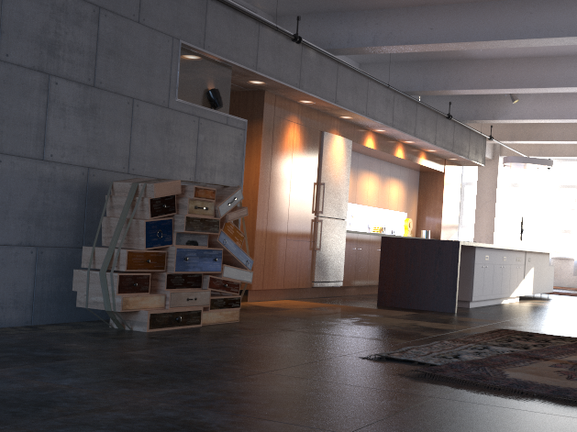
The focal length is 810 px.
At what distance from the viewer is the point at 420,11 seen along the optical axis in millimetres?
10504

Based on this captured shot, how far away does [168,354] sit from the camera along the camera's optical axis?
18.1 feet

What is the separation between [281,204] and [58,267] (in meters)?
4.44

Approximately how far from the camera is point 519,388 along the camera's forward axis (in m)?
4.73

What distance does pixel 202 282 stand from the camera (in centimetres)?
750

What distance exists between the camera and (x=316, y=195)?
11.8 meters

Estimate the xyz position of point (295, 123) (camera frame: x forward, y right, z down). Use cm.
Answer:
(1120, 11, -127)

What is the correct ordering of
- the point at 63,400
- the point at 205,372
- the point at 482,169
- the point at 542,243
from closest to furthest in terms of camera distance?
the point at 63,400, the point at 205,372, the point at 482,169, the point at 542,243

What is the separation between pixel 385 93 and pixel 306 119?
5.79 feet

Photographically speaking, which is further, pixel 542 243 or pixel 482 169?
pixel 542 243

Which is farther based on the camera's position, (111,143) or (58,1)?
(111,143)

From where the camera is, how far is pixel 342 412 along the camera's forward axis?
389cm

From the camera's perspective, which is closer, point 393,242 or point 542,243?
point 393,242

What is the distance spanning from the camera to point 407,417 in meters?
3.83

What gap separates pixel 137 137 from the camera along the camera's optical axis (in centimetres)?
771

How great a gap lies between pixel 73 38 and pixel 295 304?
482 centimetres

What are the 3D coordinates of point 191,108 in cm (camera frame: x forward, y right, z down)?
(840, -98, -109)

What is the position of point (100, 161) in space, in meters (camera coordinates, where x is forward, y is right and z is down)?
(7.32, -1.64, -0.47)

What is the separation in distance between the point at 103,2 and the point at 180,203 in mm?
1863

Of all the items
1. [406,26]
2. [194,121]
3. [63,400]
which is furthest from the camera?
[406,26]

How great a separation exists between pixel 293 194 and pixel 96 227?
14.1 ft

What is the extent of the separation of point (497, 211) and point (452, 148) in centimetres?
668

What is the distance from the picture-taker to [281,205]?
431 inches
